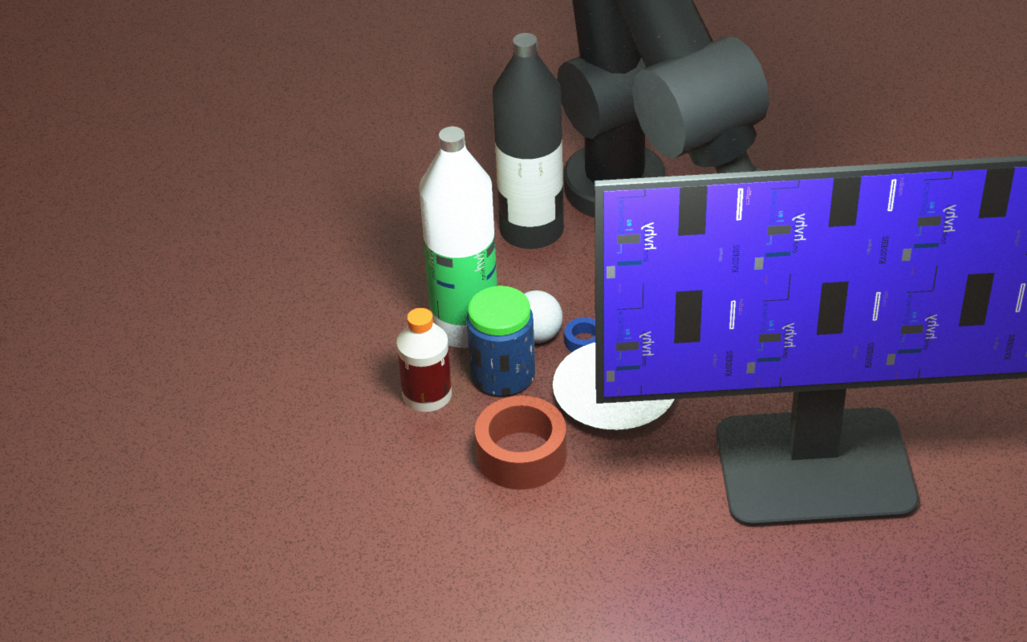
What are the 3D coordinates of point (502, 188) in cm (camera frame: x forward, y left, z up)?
(247.0, 1.4, 17.5)

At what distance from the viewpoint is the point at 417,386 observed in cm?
227.8

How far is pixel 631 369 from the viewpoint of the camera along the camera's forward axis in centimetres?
208.2

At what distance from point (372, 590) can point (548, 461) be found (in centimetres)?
25.7

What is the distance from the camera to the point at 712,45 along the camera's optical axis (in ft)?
6.97

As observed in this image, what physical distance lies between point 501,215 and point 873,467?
0.62m

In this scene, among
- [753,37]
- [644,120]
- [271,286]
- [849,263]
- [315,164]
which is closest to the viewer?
[849,263]

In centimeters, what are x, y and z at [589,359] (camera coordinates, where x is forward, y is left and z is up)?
(234.4, -9.5, -4.8)

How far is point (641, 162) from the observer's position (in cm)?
254.5

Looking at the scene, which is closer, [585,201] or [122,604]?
[122,604]

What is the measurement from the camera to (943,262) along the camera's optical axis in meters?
1.99

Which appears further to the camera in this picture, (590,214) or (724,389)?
(590,214)

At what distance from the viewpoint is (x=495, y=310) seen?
2.26m

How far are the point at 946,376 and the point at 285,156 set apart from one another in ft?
3.41

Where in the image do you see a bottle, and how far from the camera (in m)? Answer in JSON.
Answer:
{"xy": [529, 148], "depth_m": 2.400}

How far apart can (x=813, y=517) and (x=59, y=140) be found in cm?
126.1

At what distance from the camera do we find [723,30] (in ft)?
9.40

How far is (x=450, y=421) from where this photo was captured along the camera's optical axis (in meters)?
2.29
